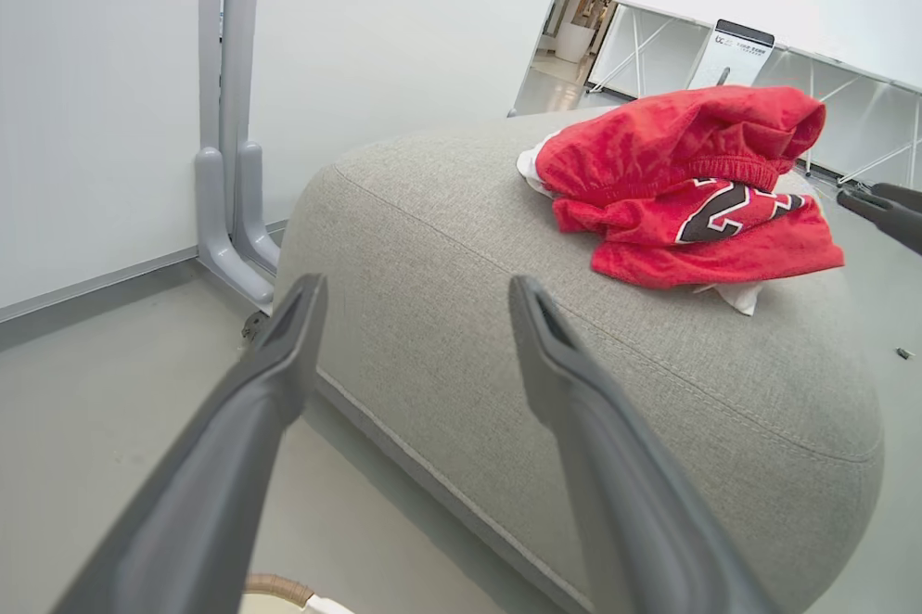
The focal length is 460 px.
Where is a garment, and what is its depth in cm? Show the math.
Pixel: (660, 172)
Edges: (673, 93), (698, 284)
Size in the image = √((698 − 673)² + (284 − 93)²) = 193 px
Physical size ≈ 14.2 cm
Distance = focal length × physical size / size in the image = 460 × 14.2 / 193 = 33.8 cm
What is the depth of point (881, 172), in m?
2.514
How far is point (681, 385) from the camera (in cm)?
29.9
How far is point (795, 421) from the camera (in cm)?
28.2
